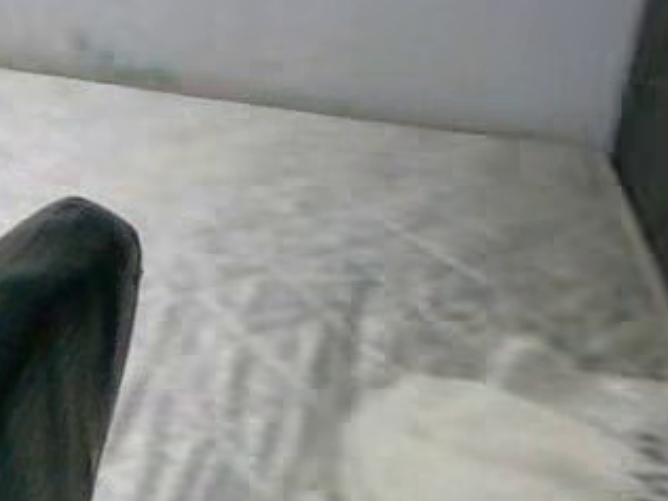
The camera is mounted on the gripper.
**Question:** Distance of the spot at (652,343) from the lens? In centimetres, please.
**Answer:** 86 centimetres, roughly.

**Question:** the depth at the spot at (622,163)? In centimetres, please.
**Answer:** Looks like 121 centimetres.

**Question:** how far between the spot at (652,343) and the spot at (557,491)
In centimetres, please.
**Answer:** Around 46 centimetres, point to point.

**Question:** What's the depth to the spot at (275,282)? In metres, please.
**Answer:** It's 0.91 metres away.

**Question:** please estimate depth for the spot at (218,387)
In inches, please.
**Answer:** I'd say 30 inches.

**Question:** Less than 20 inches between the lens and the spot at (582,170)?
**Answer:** no

